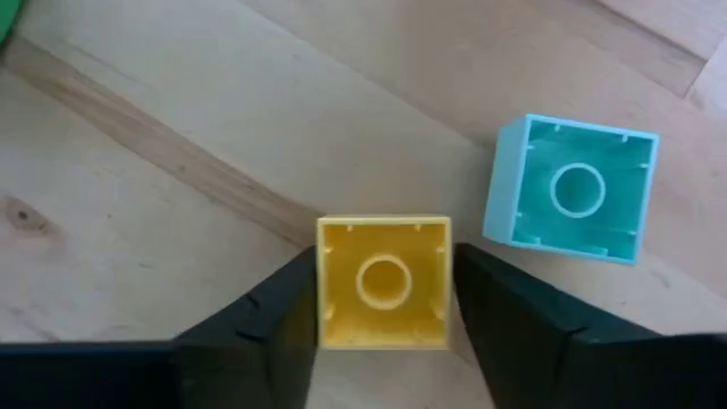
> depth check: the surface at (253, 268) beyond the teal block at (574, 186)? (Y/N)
Y
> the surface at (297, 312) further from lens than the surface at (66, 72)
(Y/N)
N
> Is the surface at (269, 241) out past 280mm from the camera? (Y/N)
N
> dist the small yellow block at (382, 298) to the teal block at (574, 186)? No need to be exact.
56mm
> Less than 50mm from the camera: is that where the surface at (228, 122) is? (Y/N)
N
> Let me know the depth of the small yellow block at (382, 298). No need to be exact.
98mm
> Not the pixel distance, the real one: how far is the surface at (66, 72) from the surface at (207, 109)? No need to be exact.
47mm
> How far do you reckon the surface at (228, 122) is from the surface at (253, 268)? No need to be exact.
46mm
